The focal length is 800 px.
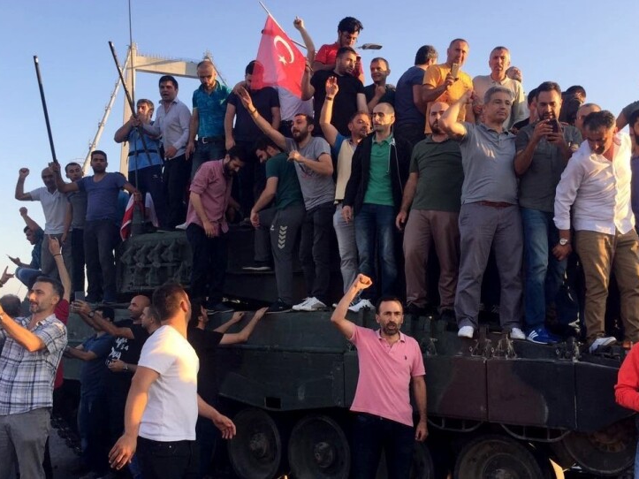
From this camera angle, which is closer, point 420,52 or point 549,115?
point 549,115

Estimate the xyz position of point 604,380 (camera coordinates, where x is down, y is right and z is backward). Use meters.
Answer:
(0.97, 1.95, -5.45)

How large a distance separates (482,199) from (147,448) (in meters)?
3.25

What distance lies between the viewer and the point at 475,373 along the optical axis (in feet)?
19.7

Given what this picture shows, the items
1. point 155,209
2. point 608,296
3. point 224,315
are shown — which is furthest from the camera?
point 155,209

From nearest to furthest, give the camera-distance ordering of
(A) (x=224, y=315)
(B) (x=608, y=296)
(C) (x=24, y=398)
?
(C) (x=24, y=398), (B) (x=608, y=296), (A) (x=224, y=315)

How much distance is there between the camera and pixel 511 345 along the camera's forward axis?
19.5 feet

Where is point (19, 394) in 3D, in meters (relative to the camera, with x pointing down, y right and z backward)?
(1.08, -2.09, -5.63)

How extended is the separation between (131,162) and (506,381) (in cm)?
630

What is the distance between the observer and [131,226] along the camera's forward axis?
384 inches

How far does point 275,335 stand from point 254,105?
2.98 m

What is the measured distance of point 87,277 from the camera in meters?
9.96

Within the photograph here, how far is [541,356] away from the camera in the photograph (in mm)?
5874

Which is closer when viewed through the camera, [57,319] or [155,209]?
[57,319]

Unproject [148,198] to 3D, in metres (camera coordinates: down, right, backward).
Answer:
(-0.52, -2.18, -10.25)

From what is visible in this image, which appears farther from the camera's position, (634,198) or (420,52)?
(420,52)

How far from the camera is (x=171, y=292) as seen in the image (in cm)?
475

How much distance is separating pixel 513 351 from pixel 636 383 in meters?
1.46

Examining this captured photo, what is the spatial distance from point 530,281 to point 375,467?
6.10ft

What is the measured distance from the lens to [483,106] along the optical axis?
700cm

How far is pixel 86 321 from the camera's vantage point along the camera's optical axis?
787cm

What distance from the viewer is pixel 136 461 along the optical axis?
18.3 feet

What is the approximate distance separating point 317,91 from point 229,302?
2.53m
